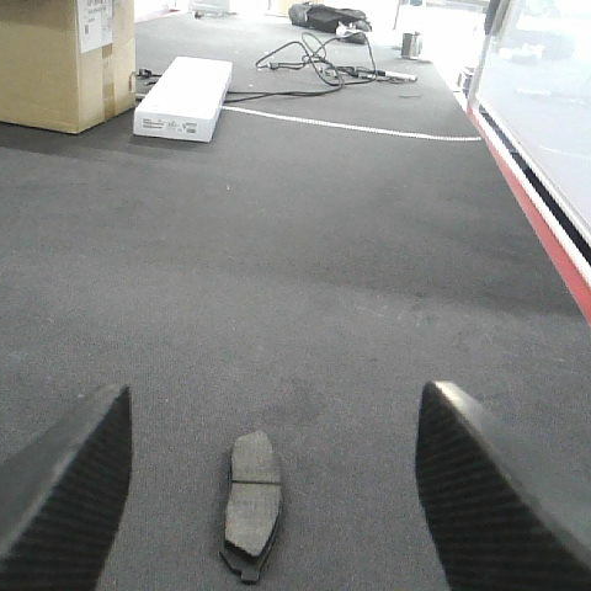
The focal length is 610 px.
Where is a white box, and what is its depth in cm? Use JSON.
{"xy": [181, 107], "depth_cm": 112.4}
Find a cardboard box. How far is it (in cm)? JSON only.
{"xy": [6, 60], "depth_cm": 101.8}
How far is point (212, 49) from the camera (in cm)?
211.8
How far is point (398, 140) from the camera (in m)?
1.258
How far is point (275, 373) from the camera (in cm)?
52.5
